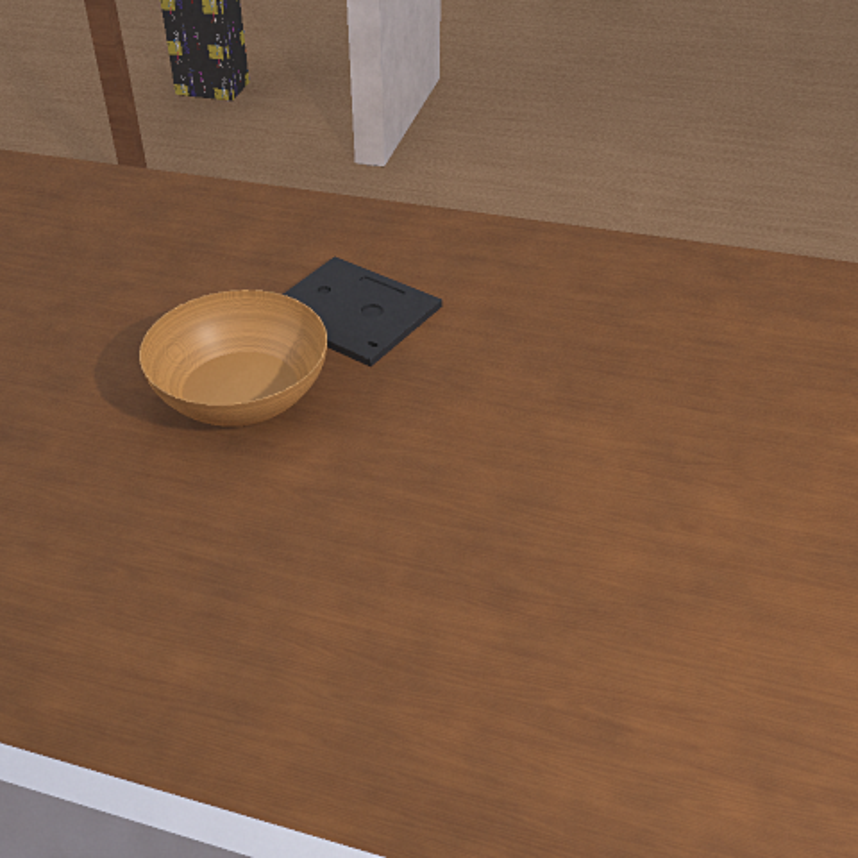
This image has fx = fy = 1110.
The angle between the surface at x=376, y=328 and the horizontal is 1°.
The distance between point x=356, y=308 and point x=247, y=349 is 0.127 m.
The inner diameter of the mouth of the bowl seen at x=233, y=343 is 0.176 m.
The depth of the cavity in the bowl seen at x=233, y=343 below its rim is 0.054 m.
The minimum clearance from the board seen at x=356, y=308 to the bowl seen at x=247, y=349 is 0.031 m.
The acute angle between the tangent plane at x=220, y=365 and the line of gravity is 88°.
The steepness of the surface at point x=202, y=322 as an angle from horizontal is 62°.
